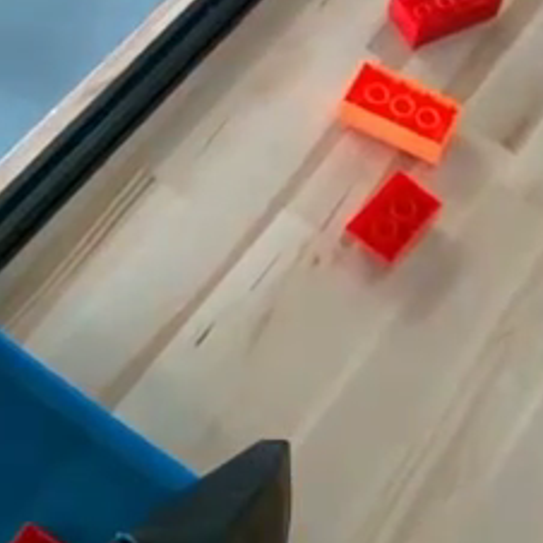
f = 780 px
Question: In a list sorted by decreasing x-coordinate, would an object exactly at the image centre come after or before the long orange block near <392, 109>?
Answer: after

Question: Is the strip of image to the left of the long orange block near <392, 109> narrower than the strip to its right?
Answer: no

